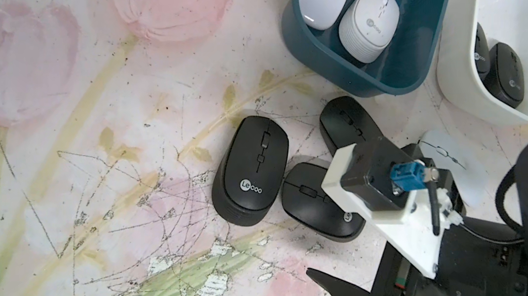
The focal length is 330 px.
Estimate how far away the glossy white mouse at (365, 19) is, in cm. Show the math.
Actual size ≈ 5.8 cm
Edge pixels: (349, 7), (391, 38)
Size in pixels = √((391 - 349)² + (38 - 7)²) = 52 px
Depth = focal length × actual size / size in pixels = 330 × 5.8 / 52 = 36.8 cm
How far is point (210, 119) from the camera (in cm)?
32.2
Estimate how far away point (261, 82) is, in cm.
34.7
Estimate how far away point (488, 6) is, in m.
0.498
